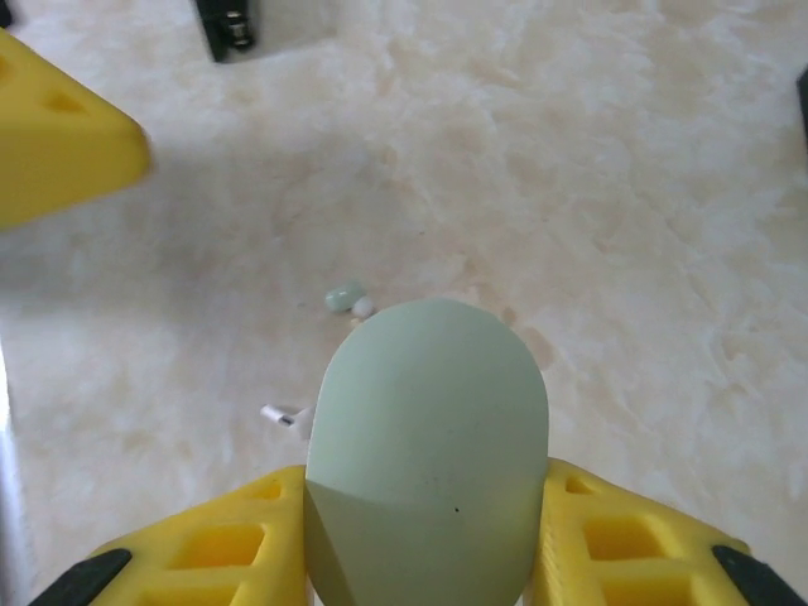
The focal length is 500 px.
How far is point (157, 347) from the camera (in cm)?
28.6
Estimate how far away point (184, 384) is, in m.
0.277
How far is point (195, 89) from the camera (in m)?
0.355
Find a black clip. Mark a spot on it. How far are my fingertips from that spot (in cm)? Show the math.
Where the fingertips would meet: at (407, 495), depth ~ 9.3 cm
Black clip: at (222, 30), depth ~ 35.0 cm
Forward = object depth - fingertip depth = 35.0 - 9.3 = 25.7 cm
Right of the fingertips ~ -13.0 cm
Down from the fingertips ~ -23.3 cm
Total distance = sqrt(forward**2 + right**2 + down**2) = sqrt(25.7**2 + (-13.0)**2 + (-23.3)**2) = 37.0 cm
